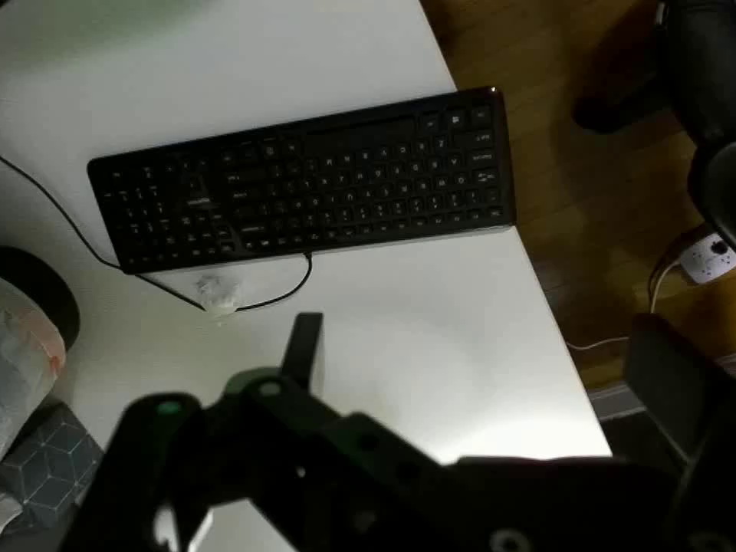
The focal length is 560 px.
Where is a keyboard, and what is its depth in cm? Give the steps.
Position in the image: (387, 173)
Edges: (102, 215), (508, 154)
Span in the image = √((508 − 102)² + (215 − 154)²) = 411 px
Physical span ≈ 44.7 cm
Depth = focal length × physical span ÷ span in the image = 560 × 44.7 ÷ 411 = 60.9 cm
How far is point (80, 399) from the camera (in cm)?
80.5
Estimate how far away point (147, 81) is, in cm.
57.7
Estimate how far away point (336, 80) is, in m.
0.55
